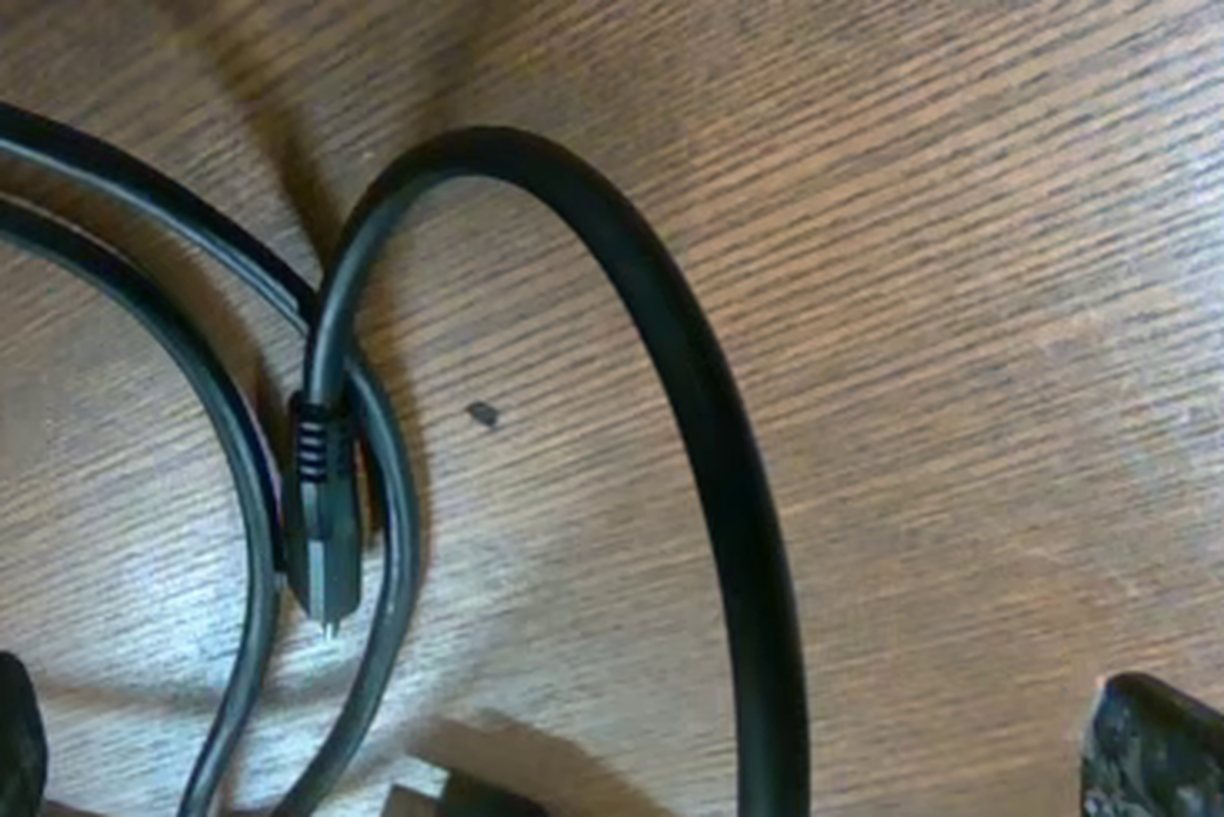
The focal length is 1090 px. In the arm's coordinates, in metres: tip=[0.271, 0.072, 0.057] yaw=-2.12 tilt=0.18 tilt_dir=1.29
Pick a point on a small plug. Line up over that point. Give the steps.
Small plug: pixel (325, 531)
Going straight down, the gripper lands at: (653, 355)
Offset right in the picture ≈ -0.049 m
Offset up in the picture ≈ -0.033 m
Picture right, in the arm's axes = (cos(yaw), sin(yaw)) = (cos(-2.12), sin(-2.12)) = (-0.522, -0.853)
Picture up, in the arm's axes = (-sin(yaw), cos(yaw)) = (0.853, -0.522)
Move = offset right × picture right + offset up × picture up = -0.049 × (-0.522, -0.853) + (-0.033) × (0.853, -0.522) = (-0.003, 0.059) m
New position = tip + move = (0.271, 0.072) + (-0.003, 0.059) = (0.268, 0.131) m
Length of the move = √((-0.003)² + 0.059²) = 0.059 m
Lined up already (within 0.02 m)? 0.059 ≥ 0.02, so no
